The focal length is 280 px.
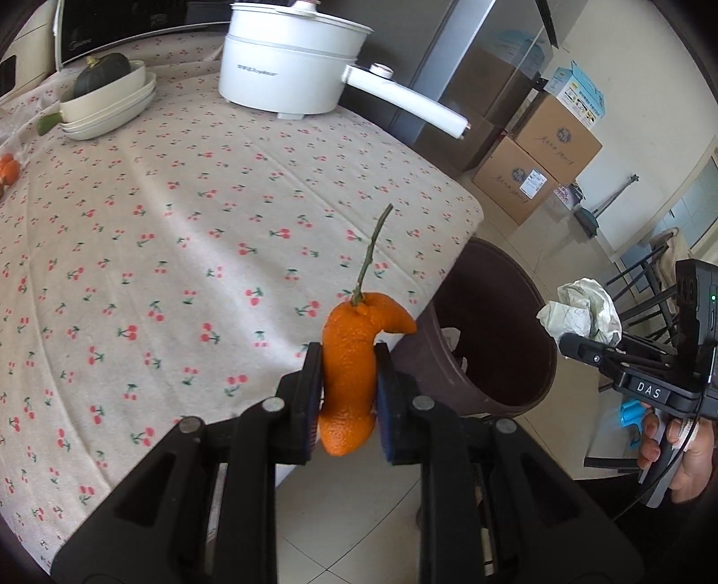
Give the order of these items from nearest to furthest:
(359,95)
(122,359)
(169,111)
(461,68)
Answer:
(122,359), (169,111), (461,68), (359,95)

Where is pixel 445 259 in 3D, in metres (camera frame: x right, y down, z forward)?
(0.105, -0.024, 0.283)

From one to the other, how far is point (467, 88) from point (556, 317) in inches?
22.35

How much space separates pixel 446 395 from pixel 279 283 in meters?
0.220

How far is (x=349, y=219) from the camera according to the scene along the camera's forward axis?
0.886 feet

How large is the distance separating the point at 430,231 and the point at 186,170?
280 mm

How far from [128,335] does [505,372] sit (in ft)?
1.723

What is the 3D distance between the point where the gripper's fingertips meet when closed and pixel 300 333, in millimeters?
63

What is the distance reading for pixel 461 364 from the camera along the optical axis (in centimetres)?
47.4

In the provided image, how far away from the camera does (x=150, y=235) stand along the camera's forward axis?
0.651ft

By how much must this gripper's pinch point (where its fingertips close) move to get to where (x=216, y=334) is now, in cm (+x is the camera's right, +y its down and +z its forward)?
(-9.3, 0.2, 4.8)

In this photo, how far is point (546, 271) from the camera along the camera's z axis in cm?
101.8

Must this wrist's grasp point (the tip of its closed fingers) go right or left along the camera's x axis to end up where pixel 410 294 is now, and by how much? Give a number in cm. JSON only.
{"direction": "right", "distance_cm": 5.6}

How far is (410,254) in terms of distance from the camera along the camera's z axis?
0.267 m

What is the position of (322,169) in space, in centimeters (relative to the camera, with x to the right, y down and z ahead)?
(-3.0, -13.5, 30.9)

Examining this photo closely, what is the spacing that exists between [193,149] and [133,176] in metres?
0.080

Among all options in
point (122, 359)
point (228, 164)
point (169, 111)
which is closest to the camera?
point (122, 359)

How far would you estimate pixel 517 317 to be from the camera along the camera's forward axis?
0.410 m

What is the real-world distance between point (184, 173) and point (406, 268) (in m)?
0.248

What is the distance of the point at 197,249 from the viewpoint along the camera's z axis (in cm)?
20.3

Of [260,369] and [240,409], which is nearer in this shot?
[240,409]

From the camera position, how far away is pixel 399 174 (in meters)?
0.362

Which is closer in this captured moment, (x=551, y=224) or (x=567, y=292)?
(x=567, y=292)

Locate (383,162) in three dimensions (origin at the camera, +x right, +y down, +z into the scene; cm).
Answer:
(5.2, -17.1, 36.8)

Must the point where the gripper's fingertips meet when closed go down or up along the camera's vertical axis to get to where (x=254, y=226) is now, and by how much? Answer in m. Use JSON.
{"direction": "up", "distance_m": 0.083}

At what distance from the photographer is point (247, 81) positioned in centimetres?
30.1

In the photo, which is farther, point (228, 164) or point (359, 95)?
point (359, 95)
